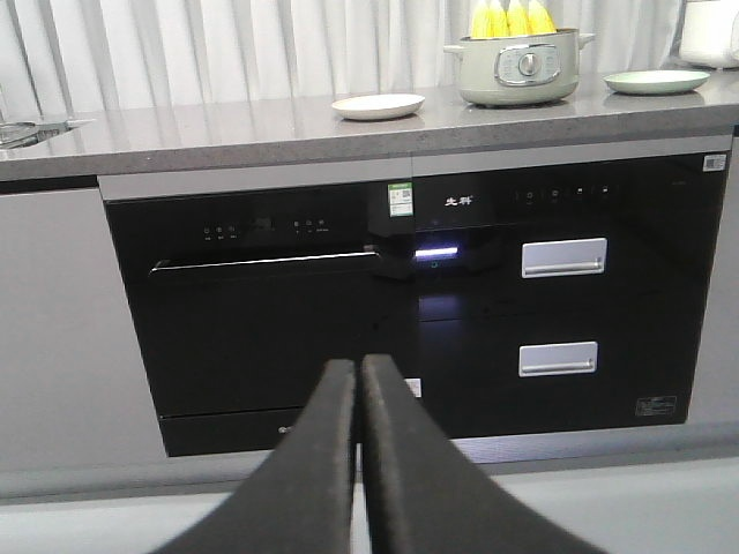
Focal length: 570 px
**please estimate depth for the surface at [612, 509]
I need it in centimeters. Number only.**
120.8

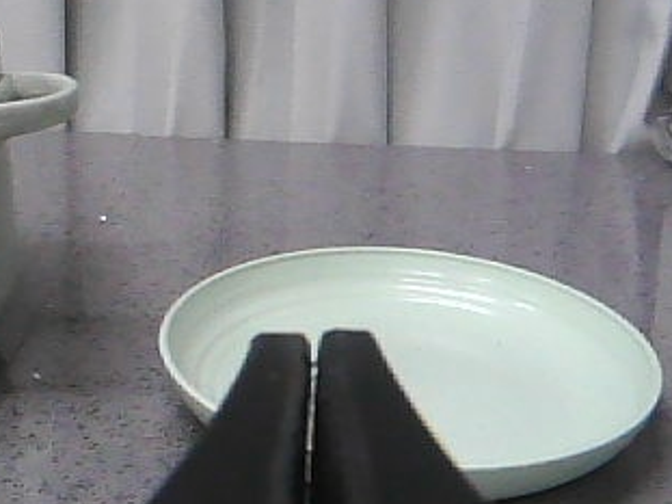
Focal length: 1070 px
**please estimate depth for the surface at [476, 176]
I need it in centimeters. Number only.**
77.1

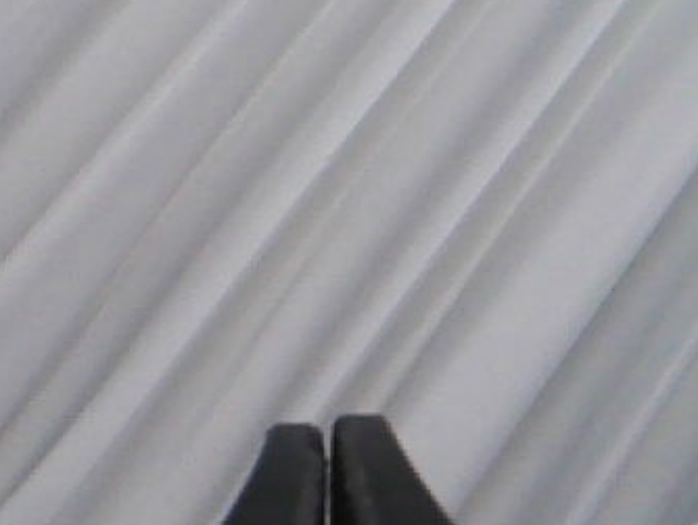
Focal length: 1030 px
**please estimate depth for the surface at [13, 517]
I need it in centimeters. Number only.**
79.1

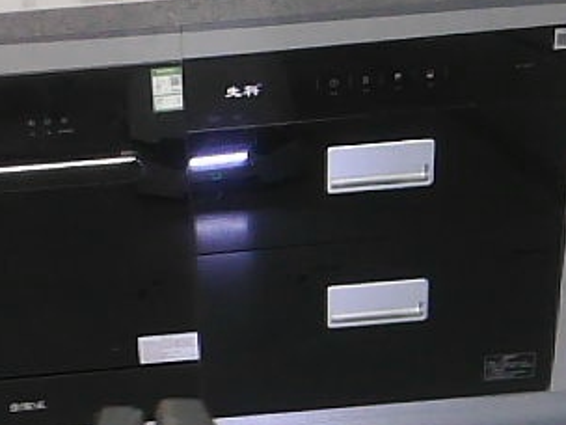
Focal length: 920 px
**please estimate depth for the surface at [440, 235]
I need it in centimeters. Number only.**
149.6

